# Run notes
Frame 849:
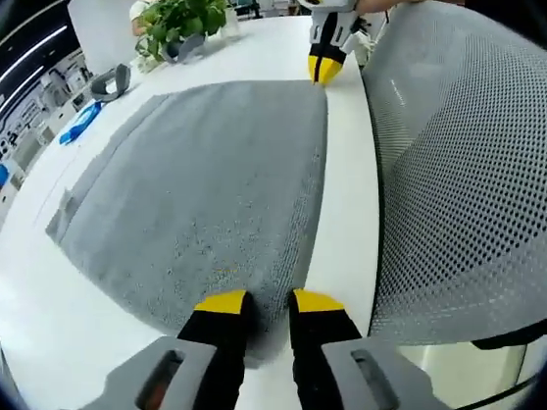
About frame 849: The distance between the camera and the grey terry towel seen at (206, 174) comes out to 19.0 centimetres.
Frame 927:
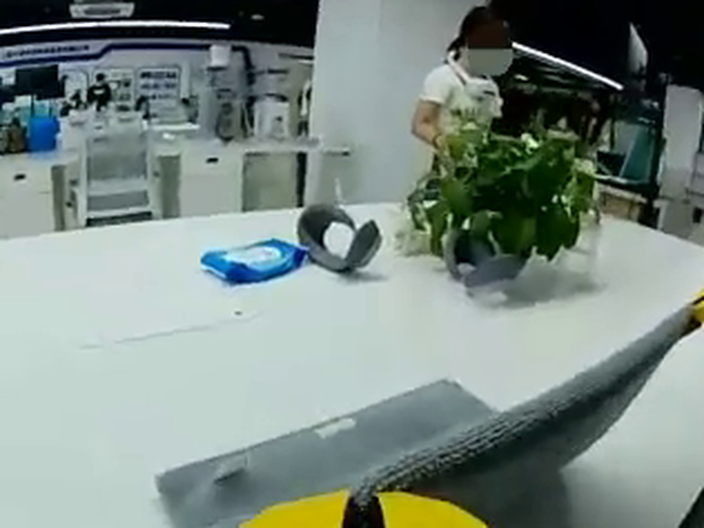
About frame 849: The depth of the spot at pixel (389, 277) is 12.3 centimetres.
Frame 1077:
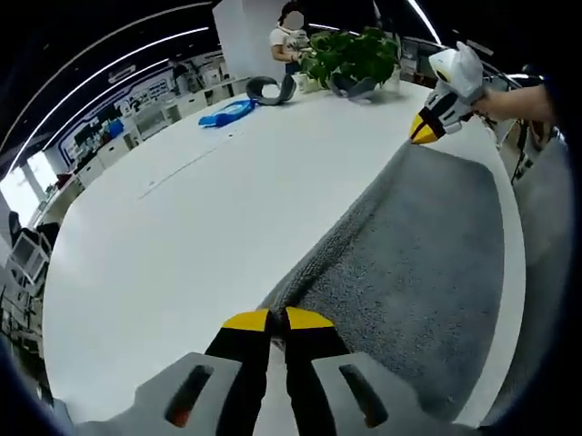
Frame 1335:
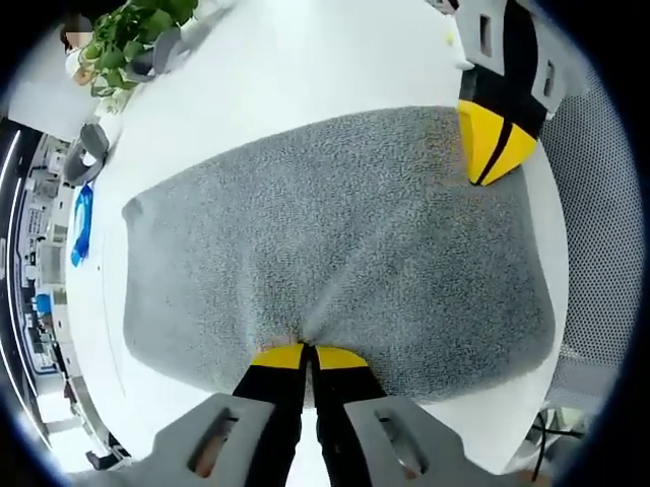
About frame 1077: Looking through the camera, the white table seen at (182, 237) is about 20.2 centimetres away.
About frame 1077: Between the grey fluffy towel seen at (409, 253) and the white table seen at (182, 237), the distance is 23.4 centimetres.
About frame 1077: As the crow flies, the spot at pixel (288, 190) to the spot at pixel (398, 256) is 14.2 centimetres.
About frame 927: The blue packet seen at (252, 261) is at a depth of 82.1 centimetres.
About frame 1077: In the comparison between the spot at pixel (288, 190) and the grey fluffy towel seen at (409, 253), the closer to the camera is the grey fluffy towel seen at (409, 253).
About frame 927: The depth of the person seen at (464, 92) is 175.5 centimetres.
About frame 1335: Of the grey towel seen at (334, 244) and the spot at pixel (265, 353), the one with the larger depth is the grey towel seen at (334, 244).
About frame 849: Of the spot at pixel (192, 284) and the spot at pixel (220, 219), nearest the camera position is the spot at pixel (192, 284).
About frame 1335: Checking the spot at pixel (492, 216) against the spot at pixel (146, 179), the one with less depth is the spot at pixel (492, 216).
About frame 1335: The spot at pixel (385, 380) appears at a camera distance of 10.1 centimetres.
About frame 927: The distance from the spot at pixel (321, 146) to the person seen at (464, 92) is 189.0 centimetres.
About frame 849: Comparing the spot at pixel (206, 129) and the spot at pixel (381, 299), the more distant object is the spot at pixel (206, 129).
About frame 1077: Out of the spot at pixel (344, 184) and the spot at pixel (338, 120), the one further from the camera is the spot at pixel (338, 120).
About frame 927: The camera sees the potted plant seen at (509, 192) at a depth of 82.2 centimetres.
